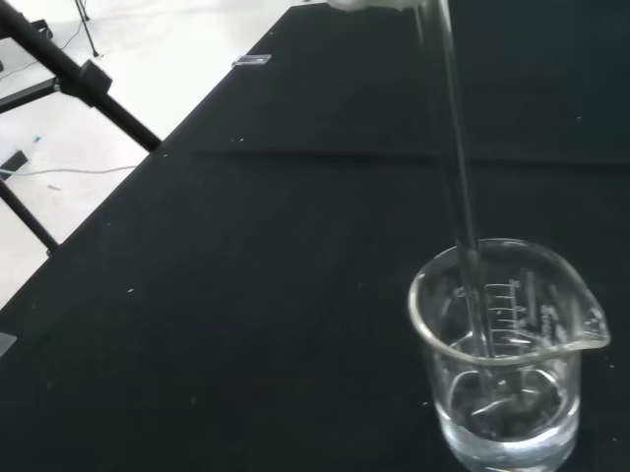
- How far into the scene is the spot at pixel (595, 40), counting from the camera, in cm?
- Approx. 55.3 cm.
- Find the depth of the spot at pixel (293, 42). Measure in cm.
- Approx. 71.8 cm.
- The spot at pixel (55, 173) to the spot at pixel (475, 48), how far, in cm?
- Approx. 187.0 cm.
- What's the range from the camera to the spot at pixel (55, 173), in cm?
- Approx. 212.7 cm.
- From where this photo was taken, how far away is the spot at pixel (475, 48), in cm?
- Approx. 59.8 cm.
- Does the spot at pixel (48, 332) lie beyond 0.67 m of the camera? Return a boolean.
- False
